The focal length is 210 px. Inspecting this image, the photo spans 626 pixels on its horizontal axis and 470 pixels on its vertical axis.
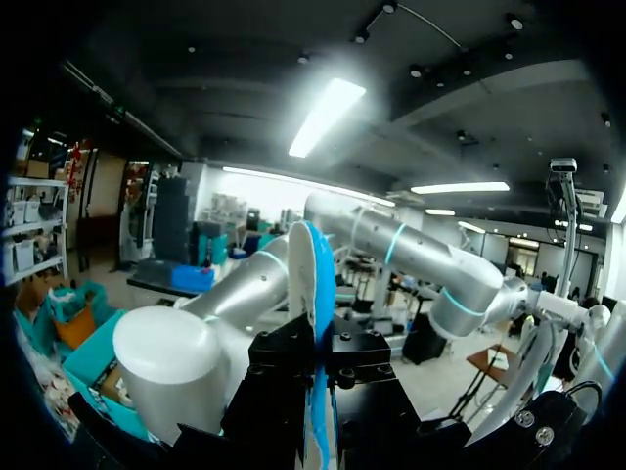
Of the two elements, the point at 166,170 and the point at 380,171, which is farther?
the point at 380,171

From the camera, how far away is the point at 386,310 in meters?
2.22

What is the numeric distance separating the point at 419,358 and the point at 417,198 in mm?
4192

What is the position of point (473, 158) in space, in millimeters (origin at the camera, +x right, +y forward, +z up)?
(2641, 2579, 1404)

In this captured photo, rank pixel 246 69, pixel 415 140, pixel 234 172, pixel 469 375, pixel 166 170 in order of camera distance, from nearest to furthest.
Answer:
pixel 469 375, pixel 246 69, pixel 415 140, pixel 166 170, pixel 234 172

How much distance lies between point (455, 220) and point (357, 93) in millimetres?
5237

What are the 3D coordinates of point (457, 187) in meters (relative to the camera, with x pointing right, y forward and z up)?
(2.440, 2.968, 0.936)

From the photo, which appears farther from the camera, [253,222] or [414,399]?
[253,222]

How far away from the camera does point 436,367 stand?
5.591 ft

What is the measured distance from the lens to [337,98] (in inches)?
60.41

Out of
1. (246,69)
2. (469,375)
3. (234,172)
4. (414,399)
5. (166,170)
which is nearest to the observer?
(414,399)

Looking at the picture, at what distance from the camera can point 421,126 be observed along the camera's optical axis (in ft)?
7.67

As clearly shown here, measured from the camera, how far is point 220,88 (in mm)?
2205

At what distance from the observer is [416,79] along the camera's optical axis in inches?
60.94

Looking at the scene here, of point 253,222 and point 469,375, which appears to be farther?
point 253,222

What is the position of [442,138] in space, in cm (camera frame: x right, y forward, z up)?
(190.0, 247.6, 156.6)

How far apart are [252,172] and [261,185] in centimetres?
39.2

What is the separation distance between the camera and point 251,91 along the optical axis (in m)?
2.30

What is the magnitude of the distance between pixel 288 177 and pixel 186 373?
4996mm

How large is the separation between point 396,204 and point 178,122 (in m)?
5.76

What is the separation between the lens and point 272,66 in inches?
67.20

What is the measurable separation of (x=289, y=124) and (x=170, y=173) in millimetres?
2738

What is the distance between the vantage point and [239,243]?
4.37 metres
